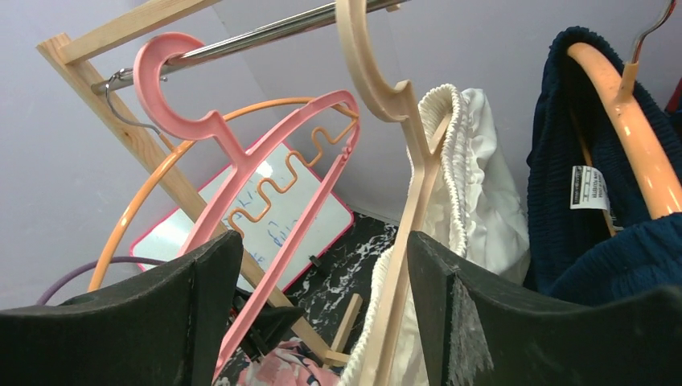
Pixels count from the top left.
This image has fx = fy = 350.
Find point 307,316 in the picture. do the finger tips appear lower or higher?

higher

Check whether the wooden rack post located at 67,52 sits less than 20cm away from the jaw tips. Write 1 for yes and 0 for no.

0

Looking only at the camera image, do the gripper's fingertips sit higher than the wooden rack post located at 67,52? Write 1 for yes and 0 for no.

0

